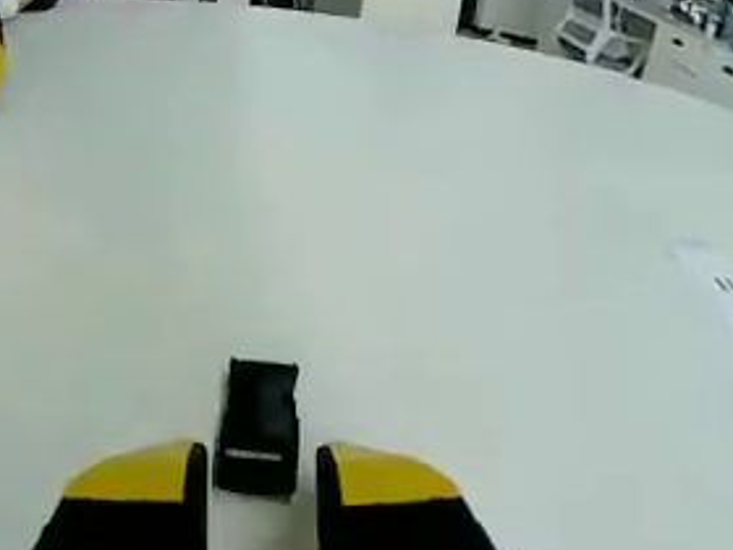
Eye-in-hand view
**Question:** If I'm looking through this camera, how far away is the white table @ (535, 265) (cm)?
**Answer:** Approximately 24.4 cm.

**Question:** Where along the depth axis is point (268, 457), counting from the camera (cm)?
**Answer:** Depth: 13.1 cm.

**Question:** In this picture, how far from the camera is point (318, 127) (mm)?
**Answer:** The camera is 314 mm from point (318, 127).

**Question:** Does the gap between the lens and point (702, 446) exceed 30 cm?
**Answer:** no

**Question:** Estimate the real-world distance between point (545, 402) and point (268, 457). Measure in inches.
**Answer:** I'd say 3.8 in.

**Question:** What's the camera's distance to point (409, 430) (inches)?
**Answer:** Its depth is about 6.2 in.

